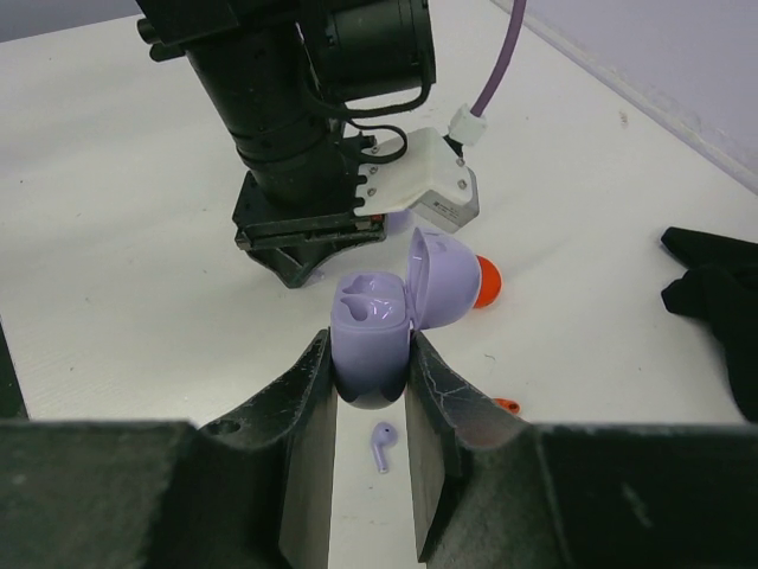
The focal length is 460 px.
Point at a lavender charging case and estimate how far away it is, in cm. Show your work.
Location: (377, 308)
Edges: (336, 379), (451, 237)
Size in pixels = √((451 - 336)² + (379 - 237)²) = 183 px
True size ≈ 4.7 cm
Distance = focal length · true size / size in pixels = 460 · 4.7 / 183 = 11.8 cm
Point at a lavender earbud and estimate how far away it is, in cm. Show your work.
Location: (385, 435)
Edges: (376, 464), (389, 423)
Size in pixels = √((389 - 376)² + (464 - 423)²) = 43 px
True size ≈ 2.9 cm
Distance = focal length · true size / size in pixels = 460 · 2.9 / 43 = 31.0 cm
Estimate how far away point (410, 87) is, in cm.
22.5
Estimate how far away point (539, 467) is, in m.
0.04
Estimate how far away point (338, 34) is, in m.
0.20
